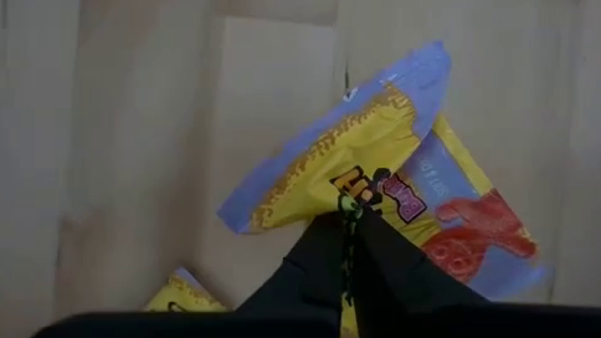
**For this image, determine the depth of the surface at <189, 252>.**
14.5 centimeters

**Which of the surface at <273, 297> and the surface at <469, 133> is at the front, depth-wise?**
The surface at <273, 297>

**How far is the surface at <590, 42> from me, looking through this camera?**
15.0 centimeters

